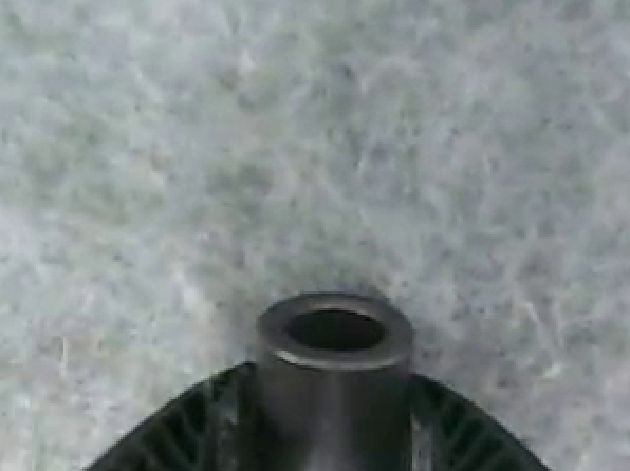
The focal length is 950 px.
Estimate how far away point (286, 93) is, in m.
0.113
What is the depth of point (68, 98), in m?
0.114
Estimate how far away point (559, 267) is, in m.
0.119
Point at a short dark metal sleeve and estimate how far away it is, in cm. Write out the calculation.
Position in the image: (335, 351)
Edge pixels: (258, 446), (404, 451)
Apparent size = √((404 - 258)² + (451 - 446)²) = 146 px
Real size ≈ 1.8 cm
Distance from the camera = focal length · real size / apparent size = 950 · 1.8 / 146 = 11.7 cm
